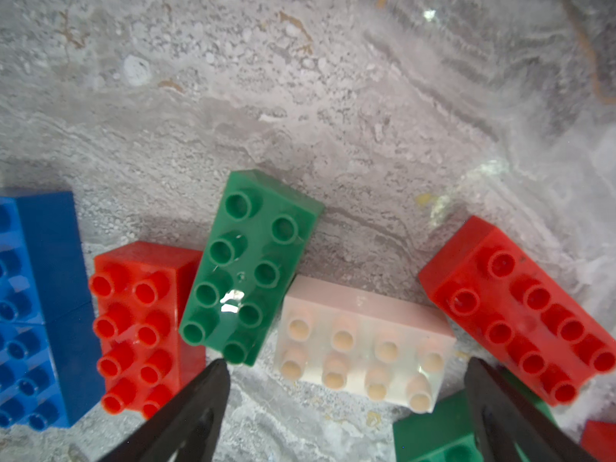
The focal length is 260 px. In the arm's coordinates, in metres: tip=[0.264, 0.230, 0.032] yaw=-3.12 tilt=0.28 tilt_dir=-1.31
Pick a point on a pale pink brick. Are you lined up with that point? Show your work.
Pale pink brick: at (364, 340)
Spot straight below the gripper: (346, 374)
Offset right in the picture ≈ 0.006 m
Offset up in the picture ≈ 0.012 m
Picture right, in the arm's axes = (cos(yaw), sin(yaw)) = (cos(-3.12), sin(-3.12)) = (-1.000, -0.022)
Picture up, in the arm's axes = (-sin(yaw), cos(yaw)) = (0.022, -1.000)
Move = offset right * picture right + offset up * picture up = 0.006 * (-1.000, -0.022) + 0.012 * (0.022, -1.000) = (-0.006, -0.012) m
Target = tip + move = (0.264, 0.230) + (-0.006, -0.012) = (0.258, 0.218) m
Distance to move = sqrt((-0.006)^2 + (-0.012)^2) = 0.013 m
Lined up (within 0.02 m)? 0.013 < 0.02, so yes
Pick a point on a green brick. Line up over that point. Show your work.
Green brick: at (251, 265)
Spot straight below the gripper: (346, 374)
Offset right in the picture ≈ -0.034 m
Offset up in the picture ≈ 0.039 m
Picture right, in the arm's axes = (cos(yaw), sin(yaw)) = (cos(-3.12), sin(-3.12)) = (-1.000, -0.022)
Picture up, in the arm's axes = (-sin(yaw), cos(yaw)) = (0.022, -1.000)
Move = offset right * picture right + offset up * picture up = -0.034 * (-1.000, -0.022) + 0.039 * (0.022, -1.000) = (0.035, -0.038) m
Target = tip + move = (0.264, 0.230) + (0.035, -0.038) = (0.299, 0.192) m
Distance to move = sqrt(0.035^2 + (-0.038)^2) = 0.052 m
Lined up before the move (within 0.02 m)? 0.052 >= 0.02, so no
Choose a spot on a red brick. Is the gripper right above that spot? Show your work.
Red brick: at (142, 319)
Spot straight below the gripper: (346, 374)
Offset right in the picture ≈ -0.079 m
Offset up in the picture ≈ 0.017 m
Picture right, in the arm's axes = (cos(yaw), sin(yaw)) = (cos(-3.12), sin(-3.12)) = (-1.000, -0.022)
Picture up, in the arm's axes = (-sin(yaw), cos(yaw)) = (0.022, -1.000)
Move = offset right * picture right + offset up * picture up = -0.079 * (-1.000, -0.022) + 0.017 * (0.022, -1.000) = (0.079, -0.015) m
Target = tip + move = (0.264, 0.230) + (0.079, -0.015) = (0.343, 0.215) m
Distance to move = sqrt(0.079^2 + (-0.015)^2) = 0.080 m
Lined up (within 0.02 m)? 0.080 >= 0.02, so no
